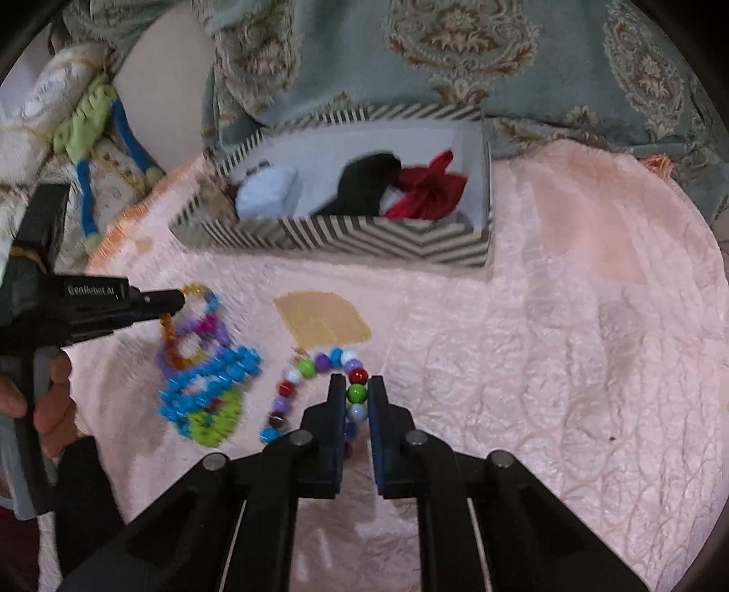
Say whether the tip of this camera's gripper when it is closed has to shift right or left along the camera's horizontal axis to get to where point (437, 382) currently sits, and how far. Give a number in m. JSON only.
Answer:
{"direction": "right", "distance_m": 0.043}

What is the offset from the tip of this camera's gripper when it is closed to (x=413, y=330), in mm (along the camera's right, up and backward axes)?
(34, 25, -27)

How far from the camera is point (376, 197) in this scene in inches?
7.63

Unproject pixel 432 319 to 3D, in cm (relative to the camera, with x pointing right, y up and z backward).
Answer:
(4.7, -0.5, -15.8)

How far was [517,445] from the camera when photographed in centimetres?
10.4

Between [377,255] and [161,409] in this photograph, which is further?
[377,255]

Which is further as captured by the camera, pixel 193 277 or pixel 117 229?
pixel 117 229

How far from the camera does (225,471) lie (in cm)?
6.2

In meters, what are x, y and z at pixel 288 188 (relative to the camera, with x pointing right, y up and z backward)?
(-0.061, 0.118, -0.245)

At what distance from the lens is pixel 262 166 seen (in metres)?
0.29

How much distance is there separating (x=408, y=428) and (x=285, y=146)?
0.40 meters

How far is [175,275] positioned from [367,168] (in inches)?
8.85

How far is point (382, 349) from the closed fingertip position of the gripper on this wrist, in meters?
0.03

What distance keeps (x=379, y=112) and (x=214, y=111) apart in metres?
0.32

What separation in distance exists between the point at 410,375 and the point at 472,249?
0.282ft

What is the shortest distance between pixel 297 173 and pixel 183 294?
0.17 meters

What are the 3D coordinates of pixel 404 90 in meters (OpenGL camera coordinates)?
(0.067, 0.281, -0.270)

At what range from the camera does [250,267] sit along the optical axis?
22.6cm

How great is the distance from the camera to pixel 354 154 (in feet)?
0.95

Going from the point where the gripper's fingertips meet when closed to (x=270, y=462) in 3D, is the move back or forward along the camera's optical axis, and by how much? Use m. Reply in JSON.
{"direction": "back", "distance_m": 0.063}

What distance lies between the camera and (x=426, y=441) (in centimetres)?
7.6

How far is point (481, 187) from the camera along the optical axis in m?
0.20

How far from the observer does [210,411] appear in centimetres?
14.3

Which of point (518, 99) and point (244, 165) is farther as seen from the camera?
point (244, 165)

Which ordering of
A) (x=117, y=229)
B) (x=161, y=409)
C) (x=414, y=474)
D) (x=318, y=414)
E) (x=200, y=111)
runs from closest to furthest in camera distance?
(x=414, y=474)
(x=318, y=414)
(x=161, y=409)
(x=117, y=229)
(x=200, y=111)

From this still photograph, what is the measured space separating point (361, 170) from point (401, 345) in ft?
0.51

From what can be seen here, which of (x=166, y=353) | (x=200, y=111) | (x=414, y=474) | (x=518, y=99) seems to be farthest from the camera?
(x=200, y=111)
